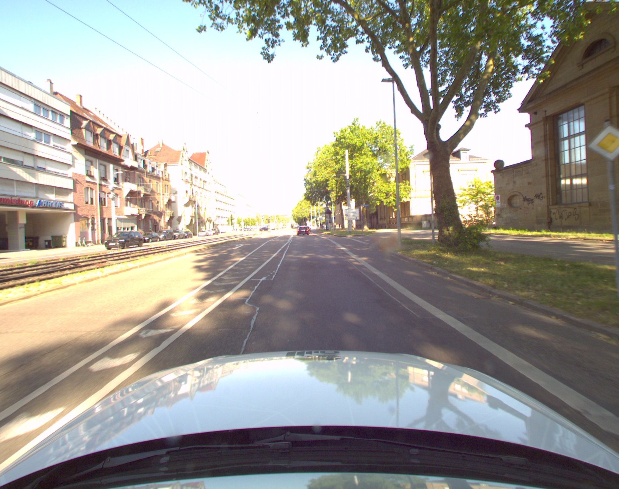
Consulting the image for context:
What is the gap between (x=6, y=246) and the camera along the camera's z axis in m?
31.6

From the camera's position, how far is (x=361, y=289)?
7926 millimetres

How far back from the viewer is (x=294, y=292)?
7.61 meters

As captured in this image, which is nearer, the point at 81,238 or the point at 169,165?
the point at 81,238

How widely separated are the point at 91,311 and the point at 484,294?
8.14 m

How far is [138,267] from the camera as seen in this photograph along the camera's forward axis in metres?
12.2

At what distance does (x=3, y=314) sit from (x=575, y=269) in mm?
12040

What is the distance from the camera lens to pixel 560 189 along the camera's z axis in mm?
19470

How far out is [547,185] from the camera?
19688 mm

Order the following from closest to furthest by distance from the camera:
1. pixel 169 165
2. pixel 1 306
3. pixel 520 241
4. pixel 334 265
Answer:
pixel 1 306 < pixel 334 265 < pixel 520 241 < pixel 169 165

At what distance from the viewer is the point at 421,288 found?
26.7 ft

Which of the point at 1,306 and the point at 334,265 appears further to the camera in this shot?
the point at 334,265

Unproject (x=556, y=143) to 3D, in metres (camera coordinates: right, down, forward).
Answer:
(14.70, -5.96, 19.30)

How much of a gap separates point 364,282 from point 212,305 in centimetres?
417

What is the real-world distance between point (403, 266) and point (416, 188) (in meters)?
39.1

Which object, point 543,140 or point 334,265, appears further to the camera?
point 543,140

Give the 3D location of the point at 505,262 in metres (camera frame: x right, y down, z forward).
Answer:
(6.15, 0.54, 10.37)

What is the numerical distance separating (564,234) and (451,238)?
716cm

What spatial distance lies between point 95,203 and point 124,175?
29.6 ft

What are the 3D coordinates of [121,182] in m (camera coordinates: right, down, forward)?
(-27.46, -9.04, 47.56)

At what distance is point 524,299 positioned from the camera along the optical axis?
21.3ft

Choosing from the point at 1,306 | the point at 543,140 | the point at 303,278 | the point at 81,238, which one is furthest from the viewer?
the point at 81,238

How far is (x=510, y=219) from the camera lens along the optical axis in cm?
2364
